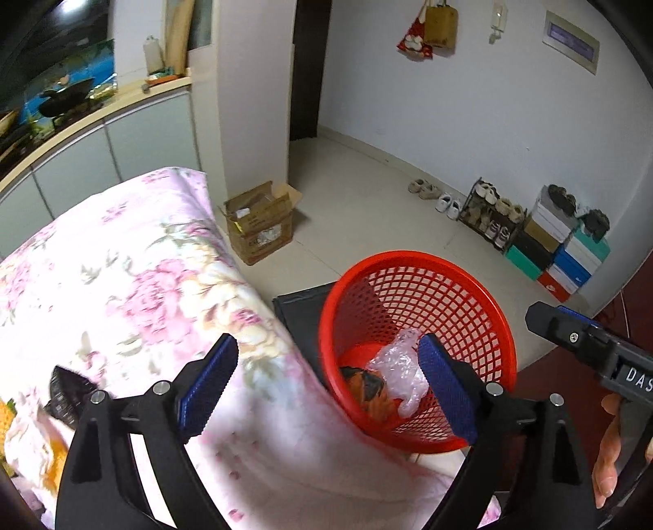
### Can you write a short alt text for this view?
A gripper reaches over a red plastic basket beside a floral cloth in a room with shoes along the wall.

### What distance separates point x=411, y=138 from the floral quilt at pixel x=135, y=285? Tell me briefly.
Just about 1.95m.

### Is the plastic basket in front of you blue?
No, the basket is red.

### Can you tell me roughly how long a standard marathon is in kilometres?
About 42.2 kilometres

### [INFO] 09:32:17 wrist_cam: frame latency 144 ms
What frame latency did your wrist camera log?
144 ms

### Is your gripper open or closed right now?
It is open.

